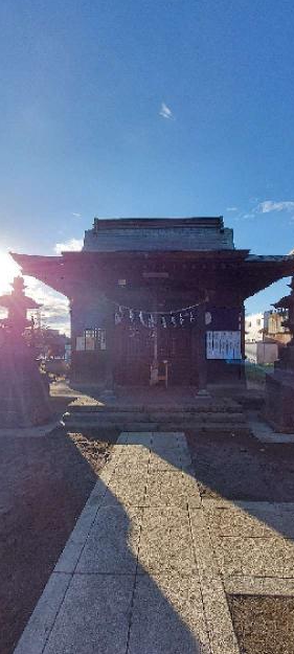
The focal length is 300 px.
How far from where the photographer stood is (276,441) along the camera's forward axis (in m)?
6.60

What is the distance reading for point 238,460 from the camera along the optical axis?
18.0ft

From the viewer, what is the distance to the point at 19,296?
8.86 m

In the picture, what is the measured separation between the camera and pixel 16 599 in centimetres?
249

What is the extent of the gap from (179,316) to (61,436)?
18.7ft

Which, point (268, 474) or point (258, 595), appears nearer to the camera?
point (258, 595)

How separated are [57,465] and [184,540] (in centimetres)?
297

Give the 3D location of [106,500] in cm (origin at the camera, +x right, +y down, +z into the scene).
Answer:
(-56, 239, 406)

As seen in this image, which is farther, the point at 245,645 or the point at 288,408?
the point at 288,408

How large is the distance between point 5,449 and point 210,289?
821 centimetres

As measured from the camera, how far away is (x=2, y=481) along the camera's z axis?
4.71 meters

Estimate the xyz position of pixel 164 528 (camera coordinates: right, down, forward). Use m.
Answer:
(0.21, 2.33, 3.38)

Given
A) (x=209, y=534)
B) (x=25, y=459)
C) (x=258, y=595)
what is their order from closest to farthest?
(x=258, y=595) → (x=209, y=534) → (x=25, y=459)

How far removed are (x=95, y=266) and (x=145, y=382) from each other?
463cm

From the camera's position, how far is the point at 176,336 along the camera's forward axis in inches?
443

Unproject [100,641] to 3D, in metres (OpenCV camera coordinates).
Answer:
(-0.32, 2.22, 2.05)

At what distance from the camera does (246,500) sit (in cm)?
407

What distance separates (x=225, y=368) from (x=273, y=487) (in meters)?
7.37

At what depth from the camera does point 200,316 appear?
9.65 metres

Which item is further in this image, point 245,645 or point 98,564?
point 98,564

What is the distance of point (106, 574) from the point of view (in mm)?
2693

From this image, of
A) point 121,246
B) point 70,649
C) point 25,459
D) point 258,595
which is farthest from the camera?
point 121,246

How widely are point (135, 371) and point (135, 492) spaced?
7.04 metres
